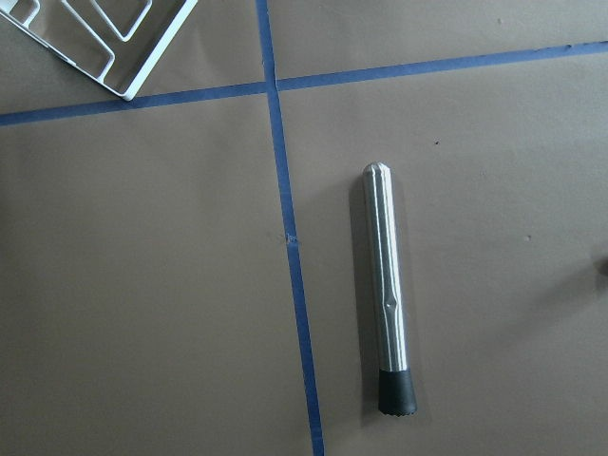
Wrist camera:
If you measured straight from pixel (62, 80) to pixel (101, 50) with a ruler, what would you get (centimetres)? 4.2 cm
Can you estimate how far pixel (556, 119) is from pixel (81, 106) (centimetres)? 41.2 cm
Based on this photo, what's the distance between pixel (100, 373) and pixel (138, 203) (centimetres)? 14.8 cm
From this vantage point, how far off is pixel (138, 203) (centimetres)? 37.8 cm
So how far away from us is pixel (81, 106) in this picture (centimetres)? 37.7 cm
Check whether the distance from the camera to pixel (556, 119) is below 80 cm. Yes
